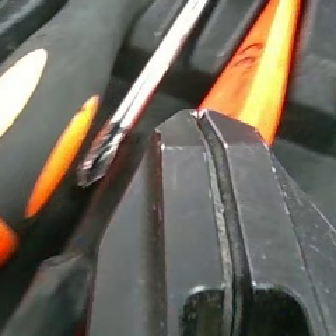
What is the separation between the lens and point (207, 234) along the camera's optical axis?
0.258 feet

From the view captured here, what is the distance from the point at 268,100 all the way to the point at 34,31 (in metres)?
0.057

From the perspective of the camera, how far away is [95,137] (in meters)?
0.117

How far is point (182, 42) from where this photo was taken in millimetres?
130

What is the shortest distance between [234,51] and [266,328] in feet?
0.255

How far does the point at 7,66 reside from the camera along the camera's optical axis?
112 mm

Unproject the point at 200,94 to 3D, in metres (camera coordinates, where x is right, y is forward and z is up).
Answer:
(0.008, 0.131, 0.018)

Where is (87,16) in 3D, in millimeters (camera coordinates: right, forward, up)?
(-18, 124, 35)

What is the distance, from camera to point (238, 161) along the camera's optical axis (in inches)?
4.24

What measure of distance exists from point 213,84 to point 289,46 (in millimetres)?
20

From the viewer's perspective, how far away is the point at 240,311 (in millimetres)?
69

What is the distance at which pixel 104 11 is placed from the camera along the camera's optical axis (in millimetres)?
126

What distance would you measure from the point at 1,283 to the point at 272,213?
0.052 metres

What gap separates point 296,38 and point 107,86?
47mm

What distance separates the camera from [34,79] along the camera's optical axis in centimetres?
11.1

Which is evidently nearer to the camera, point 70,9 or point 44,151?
point 44,151

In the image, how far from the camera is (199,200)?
9.3 centimetres

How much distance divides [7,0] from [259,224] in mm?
82

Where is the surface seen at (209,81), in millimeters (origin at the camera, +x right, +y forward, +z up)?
(10, 129, 20)
